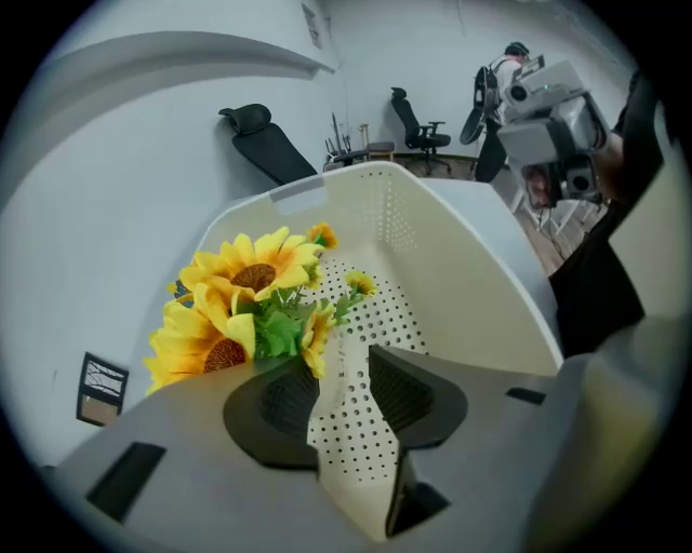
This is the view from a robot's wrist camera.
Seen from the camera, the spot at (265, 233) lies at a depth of 0.22 m.
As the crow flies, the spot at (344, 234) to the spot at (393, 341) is 0.17 m.
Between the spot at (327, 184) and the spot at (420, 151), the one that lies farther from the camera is the spot at (420, 151).
